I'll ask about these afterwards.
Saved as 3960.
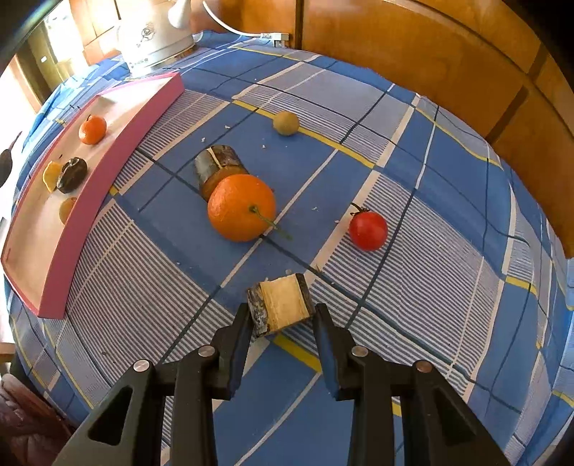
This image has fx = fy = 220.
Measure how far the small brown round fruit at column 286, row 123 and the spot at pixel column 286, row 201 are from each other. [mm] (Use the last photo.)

76

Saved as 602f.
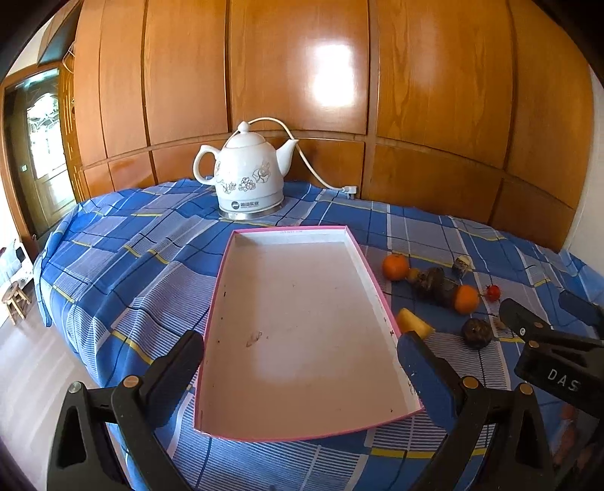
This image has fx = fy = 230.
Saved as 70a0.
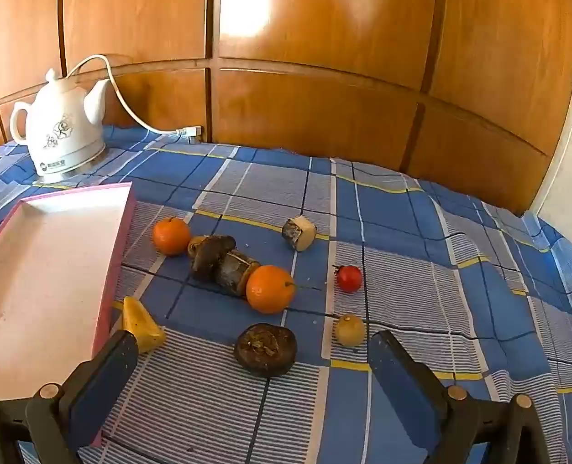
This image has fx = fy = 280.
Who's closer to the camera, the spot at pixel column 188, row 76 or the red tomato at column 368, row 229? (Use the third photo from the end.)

red tomato at column 368, row 229

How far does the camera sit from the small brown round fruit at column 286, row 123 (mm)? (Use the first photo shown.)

169

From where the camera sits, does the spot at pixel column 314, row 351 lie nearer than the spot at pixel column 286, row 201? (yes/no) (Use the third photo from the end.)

Yes.

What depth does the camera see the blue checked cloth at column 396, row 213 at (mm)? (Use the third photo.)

395

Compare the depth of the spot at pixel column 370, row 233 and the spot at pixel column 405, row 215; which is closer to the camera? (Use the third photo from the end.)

spot at pixel column 370, row 233

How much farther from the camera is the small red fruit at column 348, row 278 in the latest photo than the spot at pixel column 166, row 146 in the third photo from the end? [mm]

86

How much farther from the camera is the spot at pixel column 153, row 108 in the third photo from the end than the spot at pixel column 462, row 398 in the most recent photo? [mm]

113

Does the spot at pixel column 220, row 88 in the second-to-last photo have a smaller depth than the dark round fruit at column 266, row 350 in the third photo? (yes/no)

No.

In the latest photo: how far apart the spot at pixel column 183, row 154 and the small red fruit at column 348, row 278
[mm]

358

